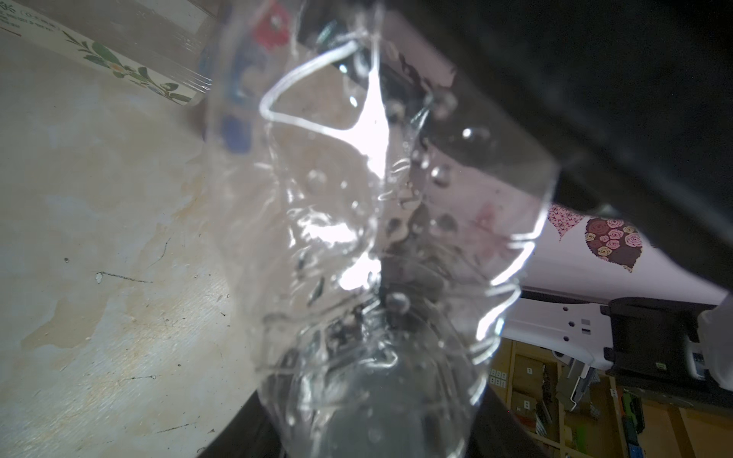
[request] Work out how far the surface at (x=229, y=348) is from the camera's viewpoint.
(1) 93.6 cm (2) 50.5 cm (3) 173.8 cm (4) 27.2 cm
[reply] (4) 27.2 cm
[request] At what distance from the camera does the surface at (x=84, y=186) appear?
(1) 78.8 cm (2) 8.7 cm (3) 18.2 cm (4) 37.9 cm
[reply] (3) 18.2 cm
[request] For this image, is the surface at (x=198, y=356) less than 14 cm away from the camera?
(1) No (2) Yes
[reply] (1) No
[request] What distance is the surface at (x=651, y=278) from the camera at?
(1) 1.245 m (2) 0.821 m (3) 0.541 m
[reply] (3) 0.541 m
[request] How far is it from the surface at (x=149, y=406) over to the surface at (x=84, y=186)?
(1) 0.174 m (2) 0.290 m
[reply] (1) 0.174 m
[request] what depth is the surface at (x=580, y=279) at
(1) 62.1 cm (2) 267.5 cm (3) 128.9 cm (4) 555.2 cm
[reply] (1) 62.1 cm
